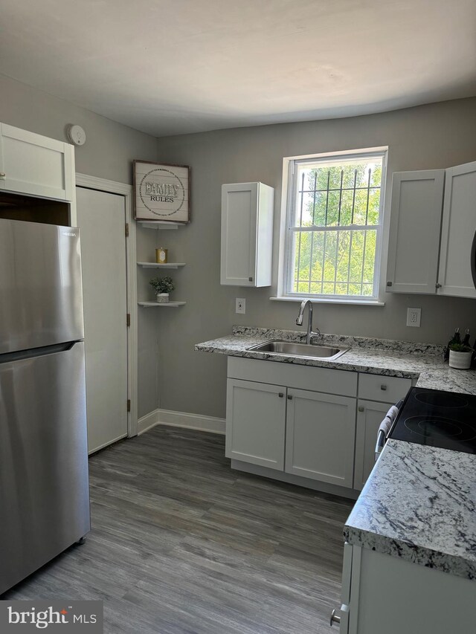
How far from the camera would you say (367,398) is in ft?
8.66

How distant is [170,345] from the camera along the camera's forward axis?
3967mm

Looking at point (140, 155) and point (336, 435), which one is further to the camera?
point (140, 155)

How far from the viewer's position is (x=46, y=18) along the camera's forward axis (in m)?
1.92

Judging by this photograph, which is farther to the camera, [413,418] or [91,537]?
[91,537]

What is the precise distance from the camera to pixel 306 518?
2596mm

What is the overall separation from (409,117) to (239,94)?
1156mm

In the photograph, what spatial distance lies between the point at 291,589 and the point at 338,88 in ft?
8.97

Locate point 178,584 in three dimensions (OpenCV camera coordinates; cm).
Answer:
(-28, 125, 204)

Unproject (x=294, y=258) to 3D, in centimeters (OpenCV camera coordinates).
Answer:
(46, -47, 352)

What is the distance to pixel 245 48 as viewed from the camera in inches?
85.4

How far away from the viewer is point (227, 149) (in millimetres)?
3559

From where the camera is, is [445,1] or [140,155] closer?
[445,1]

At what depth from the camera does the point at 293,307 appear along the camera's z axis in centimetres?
345

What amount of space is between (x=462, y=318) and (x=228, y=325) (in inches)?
69.3

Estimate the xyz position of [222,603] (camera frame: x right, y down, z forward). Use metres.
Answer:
(-0.07, 1.26, 1.93)

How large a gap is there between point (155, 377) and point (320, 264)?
5.94 ft

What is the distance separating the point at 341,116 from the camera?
3.13 meters

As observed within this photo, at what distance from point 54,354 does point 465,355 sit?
2266 millimetres

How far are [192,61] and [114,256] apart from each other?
1.60 meters

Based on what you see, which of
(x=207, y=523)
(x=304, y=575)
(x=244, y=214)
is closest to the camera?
(x=304, y=575)

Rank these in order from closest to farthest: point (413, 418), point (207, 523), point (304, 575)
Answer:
point (413, 418)
point (304, 575)
point (207, 523)

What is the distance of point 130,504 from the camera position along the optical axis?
2709 millimetres
